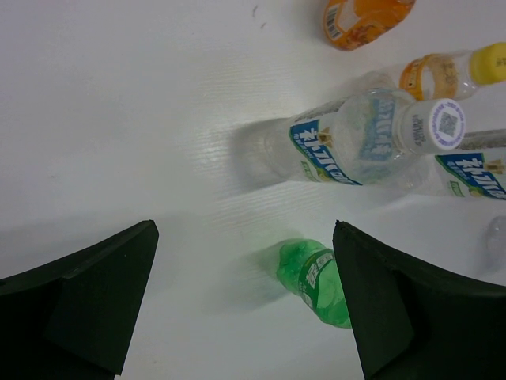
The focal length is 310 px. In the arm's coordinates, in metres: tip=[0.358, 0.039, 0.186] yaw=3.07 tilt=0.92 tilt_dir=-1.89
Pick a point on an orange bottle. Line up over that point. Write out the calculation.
Orange bottle: pixel (353, 23)
Spot straight below the gripper: (194, 210)
Error right in the picture ≈ 0.156 m
Error up in the picture ≈ 0.193 m
Picture right, in the arm's axes = (cos(yaw), sin(yaw)) = (cos(3.07), sin(3.07)) = (-0.997, 0.072)
Picture up, in the arm's axes = (-sin(yaw), cos(yaw)) = (-0.072, -0.997)
Move = error right × picture right + error up × picture up = 0.156 × (-0.997, 0.072) + 0.193 × (-0.072, -0.997) = (-0.169, -0.181) m
Goal = tip + move = (0.358, 0.039) + (-0.169, -0.181) = (0.189, -0.142) m
Distance to move = √((-0.169)² + (-0.181)²) = 0.248 m
Lined up already (within 0.02 m)? 0.248 ≥ 0.02, so no
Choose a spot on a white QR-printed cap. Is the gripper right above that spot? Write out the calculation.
White QR-printed cap: pixel (432, 128)
Spot straight below the gripper: (194, 210)
Error right in the picture ≈ 0.103 m
Error up in the picture ≈ 0.051 m
Picture right, in the arm's axes = (cos(yaw), sin(yaw)) = (cos(3.07), sin(3.07)) = (-0.997, 0.072)
Picture up, in the arm's axes = (-sin(yaw), cos(yaw)) = (-0.072, -0.997)
Move = error right × picture right + error up × picture up = 0.103 × (-0.997, 0.072) + 0.051 × (-0.072, -0.997) = (-0.106, -0.043) m
Goal = tip + move = (0.358, 0.039) + (-0.106, -0.043) = (0.252, -0.004) m
Distance to move = √((-0.106)² + (-0.043)²) = 0.114 m
Lined up (within 0.02 m)? 0.114 ≥ 0.02, so no
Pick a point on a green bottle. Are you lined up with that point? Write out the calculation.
Green bottle: pixel (306, 271)
Spot straight below the gripper: (194, 210)
Error right in the picture ≈ 0.093 m
Error up in the picture ≈ -0.054 m
Picture right, in the arm's axes = (cos(yaw), sin(yaw)) = (cos(3.07), sin(3.07)) = (-0.997, 0.072)
Picture up, in the arm's axes = (-sin(yaw), cos(yaw)) = (-0.072, -0.997)
Move = error right × picture right + error up × picture up = 0.093 × (-0.997, 0.072) + (-0.054) × (-0.072, -0.997) = (-0.089, 0.061) m
Goal = tip + move = (0.358, 0.039) + (-0.089, 0.061) = (0.269, 0.100) m
Distance to move = √((-0.089)² + 0.061²) = 0.108 m
Lined up (within 0.02 m)? 0.108 ≥ 0.02, so no
